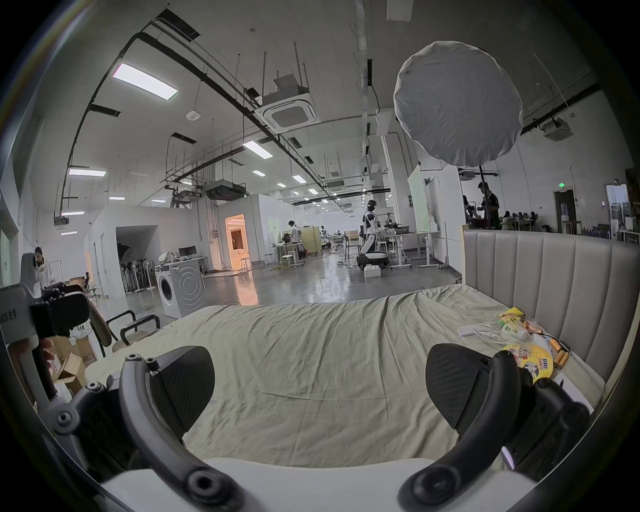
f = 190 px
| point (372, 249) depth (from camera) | 4226mm |
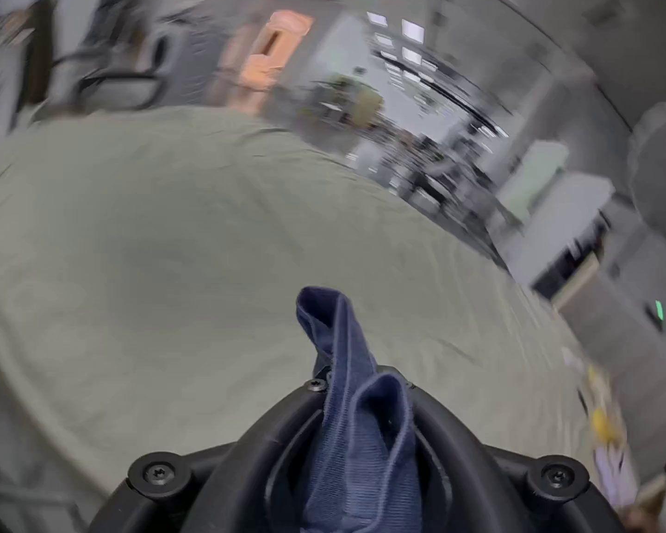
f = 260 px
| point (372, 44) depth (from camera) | 5220mm |
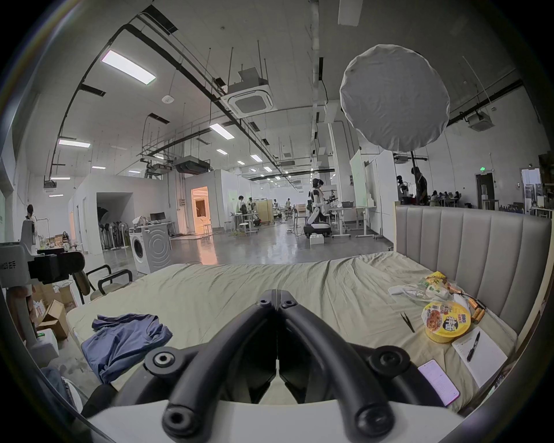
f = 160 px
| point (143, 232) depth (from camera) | 2064mm |
